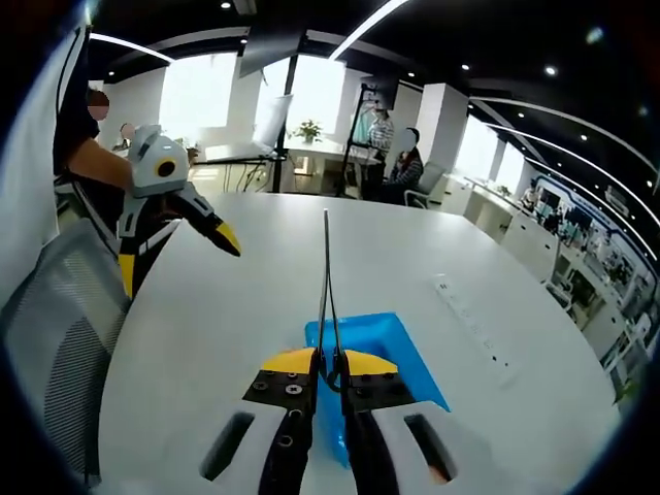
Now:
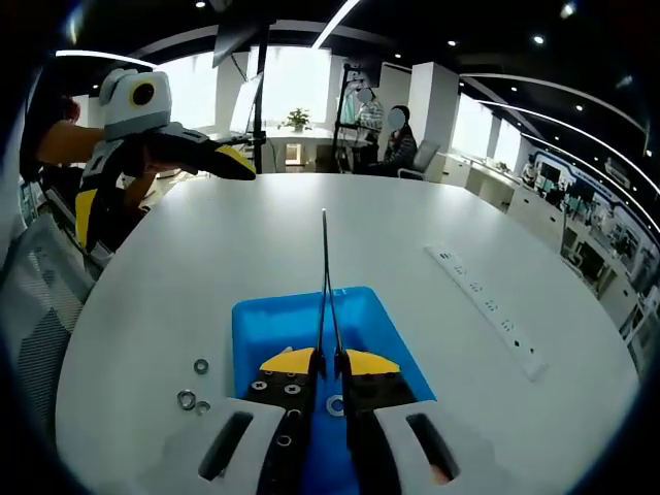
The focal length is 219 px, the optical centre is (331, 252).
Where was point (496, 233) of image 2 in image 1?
[489, 265]
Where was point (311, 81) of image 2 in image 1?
[325, 93]
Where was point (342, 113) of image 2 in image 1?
[356, 132]
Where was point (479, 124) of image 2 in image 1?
[484, 146]
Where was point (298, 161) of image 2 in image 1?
[305, 170]
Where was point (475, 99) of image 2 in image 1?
[483, 122]
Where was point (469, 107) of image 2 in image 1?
[476, 129]
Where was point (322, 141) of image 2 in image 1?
[332, 156]
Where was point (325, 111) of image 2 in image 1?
[335, 123]
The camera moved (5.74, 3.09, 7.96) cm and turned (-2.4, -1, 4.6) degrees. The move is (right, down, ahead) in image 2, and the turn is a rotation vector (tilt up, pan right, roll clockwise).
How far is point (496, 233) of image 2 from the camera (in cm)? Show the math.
In image 1: (489, 265)
Lens distortion: too large to triangulate
Depth ≈ 48.2 cm
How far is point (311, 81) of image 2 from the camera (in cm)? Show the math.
In image 1: (325, 93)
Lens distortion: too large to triangulate
Depth ≈ 309.4 cm
